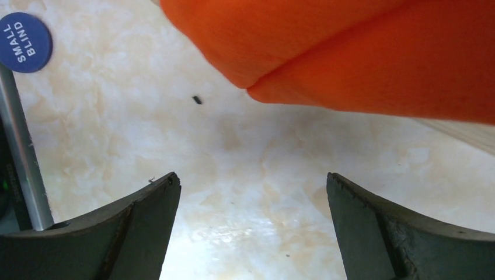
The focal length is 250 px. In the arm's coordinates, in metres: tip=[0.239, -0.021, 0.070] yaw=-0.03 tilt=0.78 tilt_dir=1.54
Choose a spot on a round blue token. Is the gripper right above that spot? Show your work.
Round blue token: at (26, 43)
Where the gripper would land: (251, 156)
Offset right in the image ≈ -0.184 m
Offset up in the image ≈ 0.091 m
Image right, in the arm's axes = (cos(yaw), sin(yaw)) = (cos(-0.03), sin(-0.03)) = (1.000, -0.030)
Image up, in the arm's axes = (-sin(yaw), cos(yaw)) = (0.030, 1.000)
Move = offset right × image right + offset up × image up = -0.184 × (1.000, -0.030) + 0.091 × (0.030, 1.000) = (-0.181, 0.097) m
Goal = tip + move = (0.239, -0.021) + (-0.181, 0.097) = (0.058, 0.076) m
Distance to move = √((-0.181)² + 0.097²) = 0.205 m
Lined up (within 0.02 m)? 0.205 ≥ 0.02, so no
